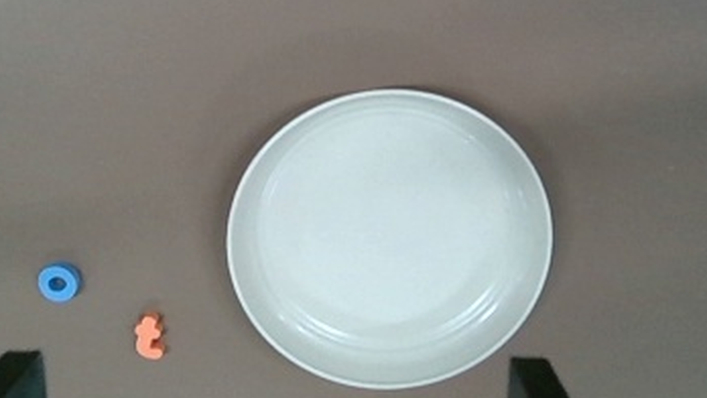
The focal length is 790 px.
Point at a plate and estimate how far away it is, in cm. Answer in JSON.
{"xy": [393, 218], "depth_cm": 49.6}
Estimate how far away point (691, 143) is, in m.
0.489
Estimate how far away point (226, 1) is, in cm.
46.5
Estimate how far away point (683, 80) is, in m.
0.479
